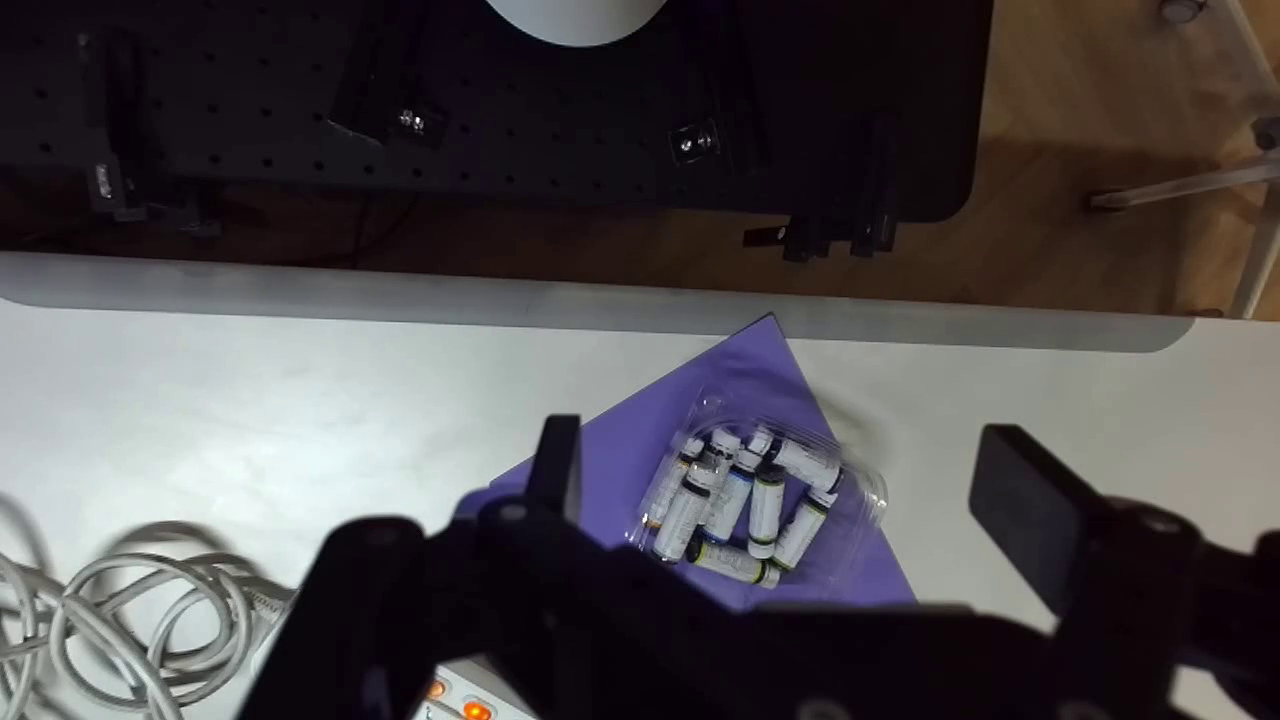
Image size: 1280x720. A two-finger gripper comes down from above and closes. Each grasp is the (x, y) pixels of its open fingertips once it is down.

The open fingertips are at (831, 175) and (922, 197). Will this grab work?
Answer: Yes

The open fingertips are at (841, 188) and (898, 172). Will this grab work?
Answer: Yes

